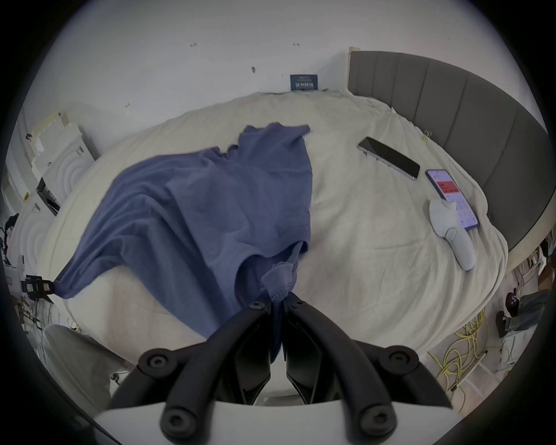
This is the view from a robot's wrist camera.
- distance camera the shirt at x=196, y=211
- 22.8cm.
- distance camera the surface at x=210, y=160
- 30.3cm.
- distance camera the surface at x=350, y=275
- 17.3cm.
- distance camera the surface at x=138, y=168
- 34.9cm.
- distance camera the surface at x=150, y=156
- 41.4cm.
- distance camera the surface at x=377, y=199
- 23.2cm.
